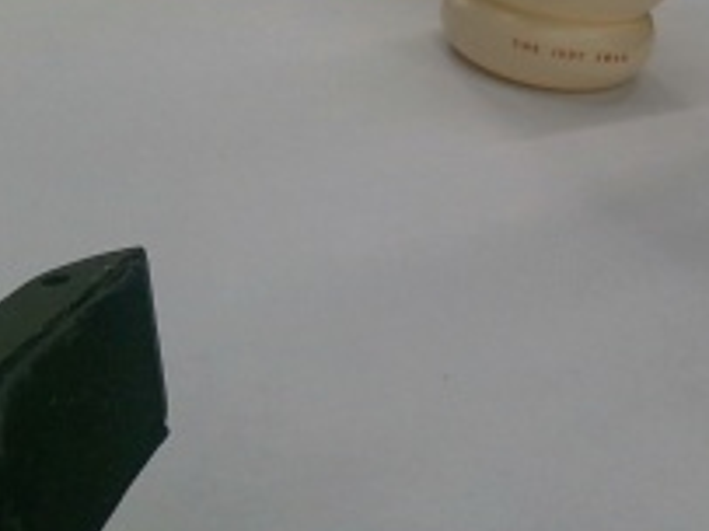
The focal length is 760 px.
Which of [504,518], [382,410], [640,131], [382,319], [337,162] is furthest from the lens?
[640,131]

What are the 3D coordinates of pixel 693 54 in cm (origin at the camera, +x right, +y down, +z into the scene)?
(18.7, -11.7, 39.7)

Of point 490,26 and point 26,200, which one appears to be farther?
point 490,26

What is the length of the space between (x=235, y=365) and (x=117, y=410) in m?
0.107

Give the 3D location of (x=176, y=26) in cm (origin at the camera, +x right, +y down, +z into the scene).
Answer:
(-8.0, -11.0, 36.2)

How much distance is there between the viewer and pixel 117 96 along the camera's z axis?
0.993 feet

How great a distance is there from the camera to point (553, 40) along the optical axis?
0.317 m

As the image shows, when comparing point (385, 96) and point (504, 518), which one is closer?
point (504, 518)

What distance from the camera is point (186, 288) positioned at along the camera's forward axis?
21.5 cm

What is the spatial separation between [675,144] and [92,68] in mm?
242

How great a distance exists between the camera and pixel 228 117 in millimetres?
295

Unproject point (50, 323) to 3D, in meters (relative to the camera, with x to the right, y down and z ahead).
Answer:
(-0.029, 0.006, 0.077)

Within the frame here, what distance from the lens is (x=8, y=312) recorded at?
0.265ft

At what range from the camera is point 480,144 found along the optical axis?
0.967 ft

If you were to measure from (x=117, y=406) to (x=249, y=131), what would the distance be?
212 mm

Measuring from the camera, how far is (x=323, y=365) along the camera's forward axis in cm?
19.5

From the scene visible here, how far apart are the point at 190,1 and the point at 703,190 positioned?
261 millimetres

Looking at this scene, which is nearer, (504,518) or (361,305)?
(504,518)

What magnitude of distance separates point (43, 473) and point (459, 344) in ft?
0.465

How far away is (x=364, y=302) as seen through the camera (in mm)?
216

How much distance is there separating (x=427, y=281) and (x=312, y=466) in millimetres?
74

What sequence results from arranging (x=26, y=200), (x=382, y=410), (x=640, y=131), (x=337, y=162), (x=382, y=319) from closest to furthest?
(x=382, y=410) → (x=382, y=319) → (x=26, y=200) → (x=337, y=162) → (x=640, y=131)

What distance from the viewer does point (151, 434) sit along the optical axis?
9.4cm
